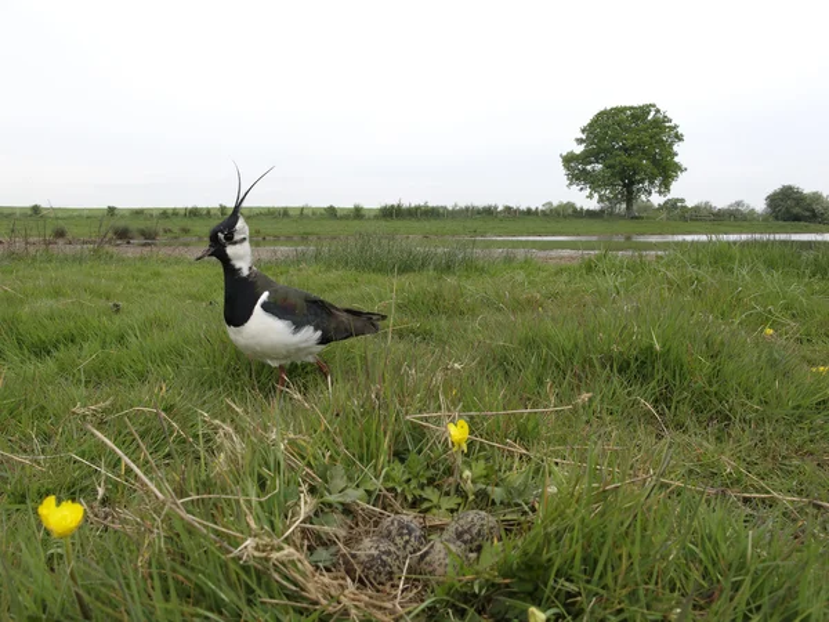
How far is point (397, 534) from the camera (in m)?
0.52
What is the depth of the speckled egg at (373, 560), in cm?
49.6
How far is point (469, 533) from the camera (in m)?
0.52
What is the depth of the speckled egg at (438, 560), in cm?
49.9
